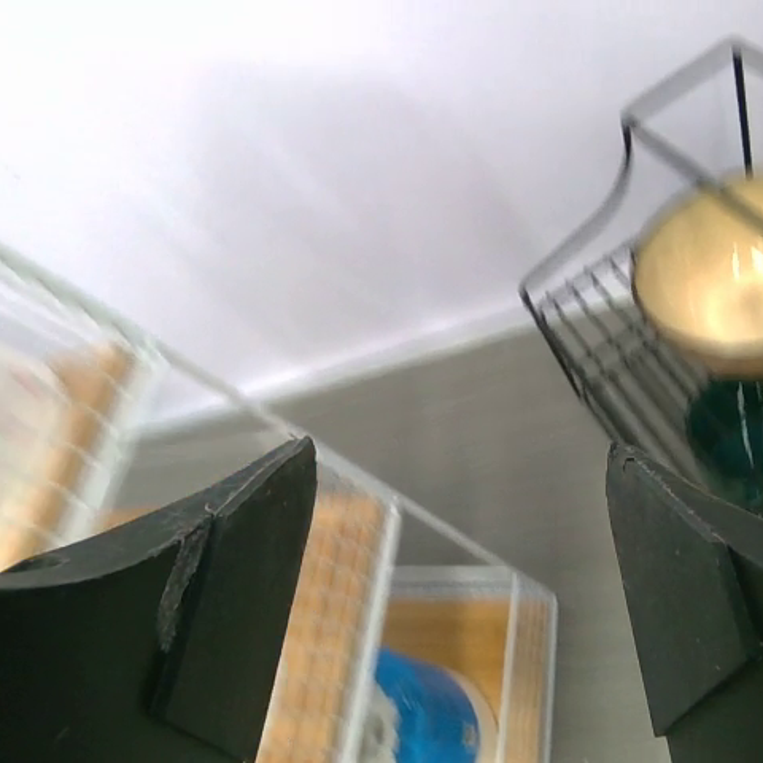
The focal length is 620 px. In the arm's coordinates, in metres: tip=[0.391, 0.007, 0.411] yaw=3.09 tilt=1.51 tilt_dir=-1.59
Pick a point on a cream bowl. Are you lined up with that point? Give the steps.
Cream bowl: at (755, 271)
Where the gripper would land if it went straight down: (731, 701)
Error right in the picture ≈ 0.094 m
Error up in the picture ≈ 0.214 m
Picture right, in the arm's axes = (cos(yaw), sin(yaw)) = (cos(3.09), sin(3.09)) = (-0.999, 0.052)
Picture up, in the arm's axes = (-sin(yaw), cos(yaw)) = (-0.052, -0.999)
Move = error right × picture right + error up × picture up = 0.094 × (-0.999, 0.052) + 0.214 × (-0.052, -0.999) = (-0.105, -0.209) m
Goal = tip + move = (0.391, 0.007) + (-0.105, -0.209) = (0.286, -0.202) m
Distance to move = √((-0.105)² + (-0.209)²) = 0.234 m
Lined up (within 0.02 m)? 0.234 ≥ 0.02, so no
